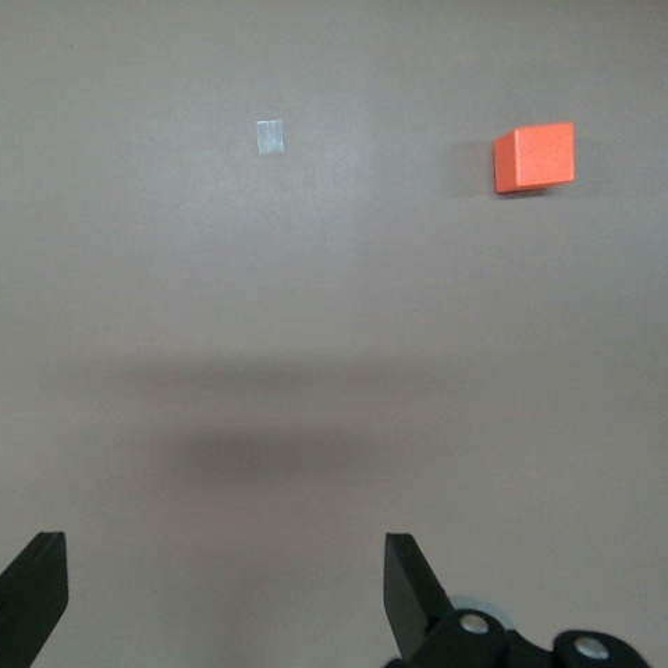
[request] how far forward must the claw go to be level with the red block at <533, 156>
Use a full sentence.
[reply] Only counting the approach direction, the red block at <533, 156> is forward of the fingertip plane by 315 mm.
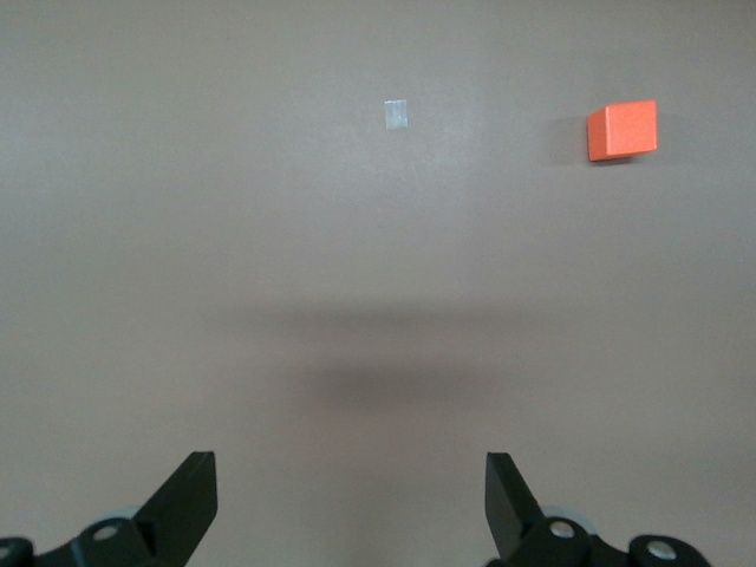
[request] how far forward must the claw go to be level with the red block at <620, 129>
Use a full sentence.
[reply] Only counting the approach direction, the red block at <620, 129> is forward of the fingertip plane by 311 mm.
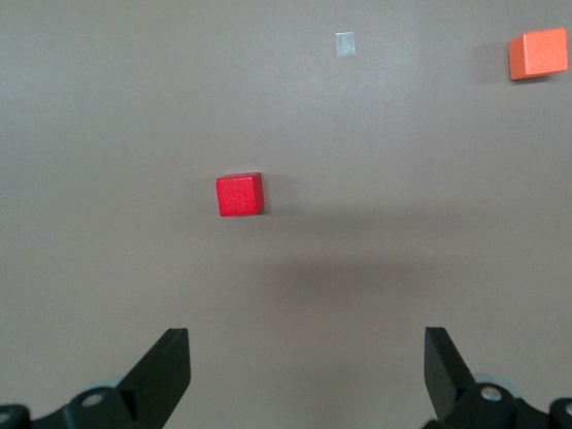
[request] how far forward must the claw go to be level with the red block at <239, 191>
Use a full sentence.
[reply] Only counting the approach direction, the red block at <239, 191> is forward of the fingertip plane by 344 mm.
